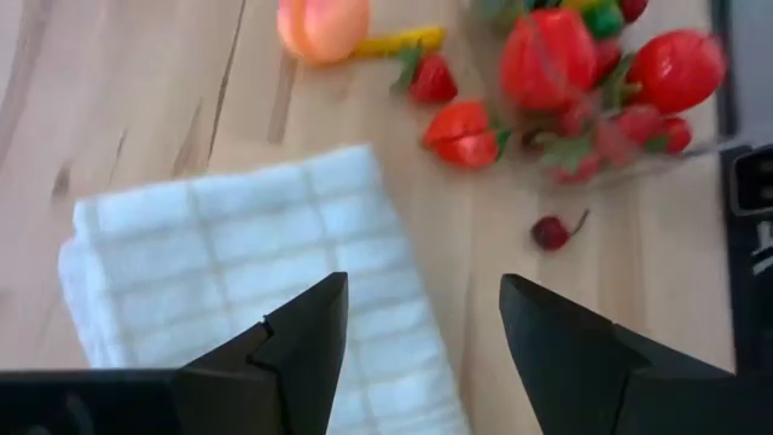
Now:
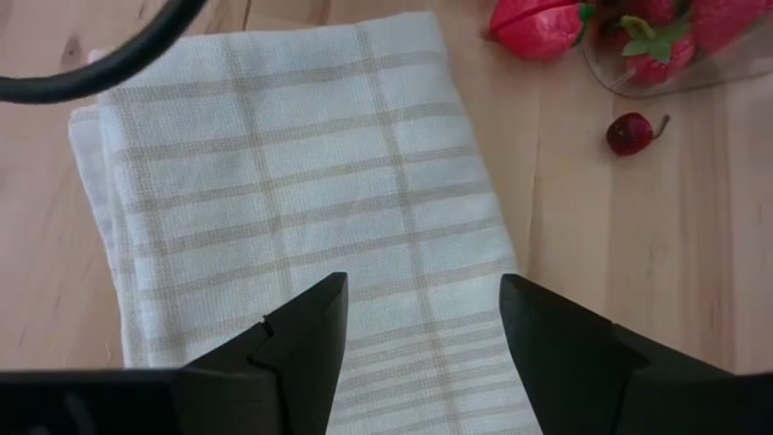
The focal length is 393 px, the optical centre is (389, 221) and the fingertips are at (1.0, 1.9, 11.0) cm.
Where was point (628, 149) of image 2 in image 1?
[549, 246]
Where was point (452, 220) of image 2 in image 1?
[388, 326]
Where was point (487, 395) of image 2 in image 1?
out of view
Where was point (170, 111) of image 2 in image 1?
[143, 250]
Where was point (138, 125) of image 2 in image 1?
[115, 265]
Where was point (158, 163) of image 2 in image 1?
[133, 296]
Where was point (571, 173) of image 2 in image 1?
[502, 267]
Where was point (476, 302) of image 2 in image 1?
[410, 399]
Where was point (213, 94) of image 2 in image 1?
[178, 233]
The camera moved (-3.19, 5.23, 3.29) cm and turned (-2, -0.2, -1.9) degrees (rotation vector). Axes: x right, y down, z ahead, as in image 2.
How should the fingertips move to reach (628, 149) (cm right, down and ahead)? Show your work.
Same point in image 1: (549, 246)
Lens distortion: small
Corrected for the turn = (549, 246) rotated by (2, 0.2, 1.9) degrees = (550, 238)
Shift in y = 238 − 149 = 89 px
Pixels from centre = 238 − 221 = 17 px
Depth = (focal length × move down − pixels from centre × move ahead) / shift = (393 × 5.23 − 17 × 3.29) / 89 = (2055.39 − 55.93) / 89 = 1999.46 / 89 = 22.5 cm
Right of the camera ≈ 13.9 cm
Down from the camera ≈ -4.2 cm
Offset = (right, down, depth) − fingertips = (13.9, -4.2, 22.5) − (1.0, 1.9, 11.0) = (12.9, -6.1, 11.5) cm
Between the fingers? no
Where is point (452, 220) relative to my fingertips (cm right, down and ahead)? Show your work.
Same point in image 1: (388, 326)
Lens distortion: small
Corrected for the turn = (388, 326) rotated by (2, 0.2, 1.9) degrees = (386, 311)
Shift in y = 311 − 220 = 91 px
Pixels from centre = 311 − 221 = 90 px
Depth = (focal length × move down − pixels from centre × move ahead) / shift = (393 × 5.23 − 90 × 3.29) / 91 = (2055.39 − 296.1) / 91 = 1759.29 / 91 = 19.3 cm
Right of the camera = (x − centre x) × depth / focal length = (452 − 389) × 19.3 / 393 = 3.1 cm
Down from the camera = (y − centre y) × depth / focal length = (220 − 221) × 19.3 / 393 = 0.0 cm
Offset = (right, down, depth) − fingertips = (3.1, 0.0, 19.3) − (1.0, 1.9, 11.0) = (2.1, -1.9, 8.3) cm
Between the fingers? no
